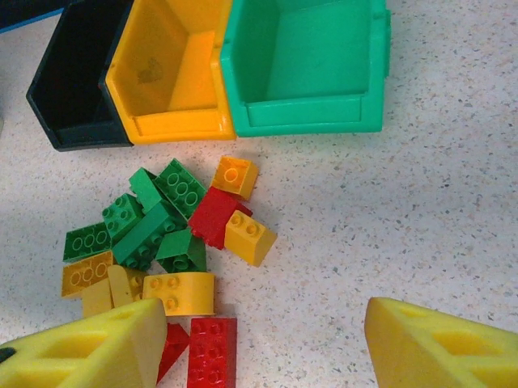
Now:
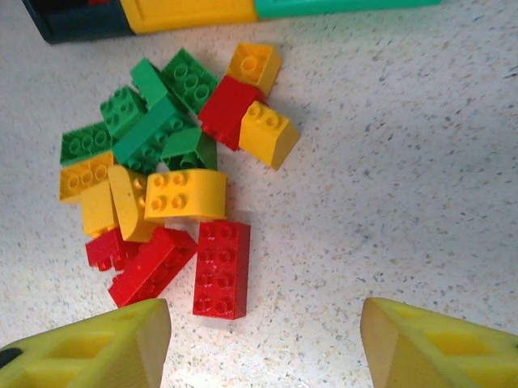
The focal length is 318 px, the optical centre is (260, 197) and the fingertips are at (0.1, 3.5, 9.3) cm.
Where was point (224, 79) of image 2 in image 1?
[210, 190]
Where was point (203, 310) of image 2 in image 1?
out of view
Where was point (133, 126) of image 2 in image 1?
[131, 229]
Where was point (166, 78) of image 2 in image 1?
[160, 184]
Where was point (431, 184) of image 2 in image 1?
[390, 280]
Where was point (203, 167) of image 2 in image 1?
[193, 268]
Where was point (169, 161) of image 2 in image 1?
[163, 261]
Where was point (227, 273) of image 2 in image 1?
[217, 368]
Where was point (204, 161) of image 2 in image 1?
[194, 260]
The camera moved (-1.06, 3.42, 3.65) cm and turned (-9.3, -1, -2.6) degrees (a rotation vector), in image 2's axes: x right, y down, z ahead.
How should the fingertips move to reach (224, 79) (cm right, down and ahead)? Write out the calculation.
Match in image 1: (210, 190)
Lens distortion: small
With the camera's turn undone = (210, 190) rotated by (9.3, 1, 2.6) degrees = (216, 136)
Shift in y = 136 - 79 = 57 px
Pixels from centre = 136 - 197 = -61 px
Depth = (focal length · move down - pixels from centre · move ahead) / shift = (318 · 3.42 - (-61) · 3.65) / 57 = (1087.56 - (-222.65)) / 57 = 1310.21 / 57 = 23.0 cm
Right of the camera = (x - centre x) · depth / focal length = (224 - 260) · 23.0 / 318 = -2.6 cm
Down from the camera = (y - centre y) · depth / focal length = (79 - 197) · 23.0 / 318 = -8.5 cm
From the fingertips = (right, down, depth) - fingertips = (-2.6, -8.5, 23.0) - (0.1, 3.5, 9.3) = (-2.7, -12.0, 13.7) cm
Between the fingers? no
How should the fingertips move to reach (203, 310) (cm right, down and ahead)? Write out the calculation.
Match in image 1: out of view, so can't triangulate
Estimated depth ≈ 20.6 cm
Right of the camera = (x - centre x) · depth / focal length = (203 - 260) · 20.6 / 318 = -3.7 cm
Down from the camera = (y - centre y) · depth / focal length = (310 - 197) · 20.6 / 318 = 7.3 cm
From the fingertips = (right, down, depth) - fingertips = (-3.7, 7.3, 20.6) - (0.1, 3.5, 9.3) = (-3.8, 3.8, 11.3) cm
Between the fingers? no
